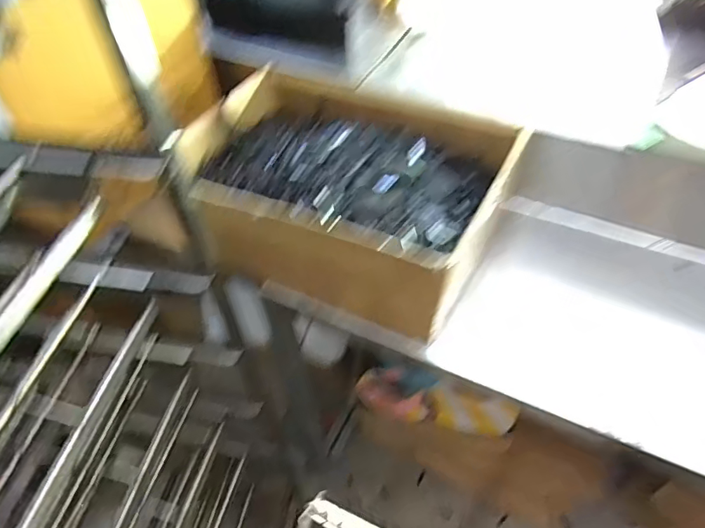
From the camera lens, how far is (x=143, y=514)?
0.711 meters

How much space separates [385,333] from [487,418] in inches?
16.59

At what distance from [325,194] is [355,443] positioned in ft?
2.569

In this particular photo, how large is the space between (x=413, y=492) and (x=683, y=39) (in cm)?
103.7

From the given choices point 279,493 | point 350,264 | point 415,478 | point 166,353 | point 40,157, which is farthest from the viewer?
point 415,478

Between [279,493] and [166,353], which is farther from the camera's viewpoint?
[279,493]

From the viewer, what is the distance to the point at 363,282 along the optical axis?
59.1 cm

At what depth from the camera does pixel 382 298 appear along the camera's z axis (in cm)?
59.3

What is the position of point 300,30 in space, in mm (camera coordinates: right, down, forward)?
(-89, -396, 864)

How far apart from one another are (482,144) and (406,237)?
0.197 m

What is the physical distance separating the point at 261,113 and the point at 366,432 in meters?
0.788

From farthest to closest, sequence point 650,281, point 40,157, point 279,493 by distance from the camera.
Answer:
point 279,493, point 650,281, point 40,157

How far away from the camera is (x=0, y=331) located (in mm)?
385

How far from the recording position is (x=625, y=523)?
45.26 inches

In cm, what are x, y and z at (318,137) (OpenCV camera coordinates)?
(-4.7, -17.7, 70.9)

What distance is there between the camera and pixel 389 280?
1.849ft

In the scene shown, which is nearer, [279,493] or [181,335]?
[181,335]

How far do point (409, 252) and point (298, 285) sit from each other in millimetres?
190

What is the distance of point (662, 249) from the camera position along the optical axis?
0.680 m

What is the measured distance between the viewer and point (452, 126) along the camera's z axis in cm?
69.4

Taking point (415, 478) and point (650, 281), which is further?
point (415, 478)

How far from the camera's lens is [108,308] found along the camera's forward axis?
2.296ft

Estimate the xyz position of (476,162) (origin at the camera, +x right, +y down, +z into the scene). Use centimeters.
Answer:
(17.0, -14.0, 69.9)
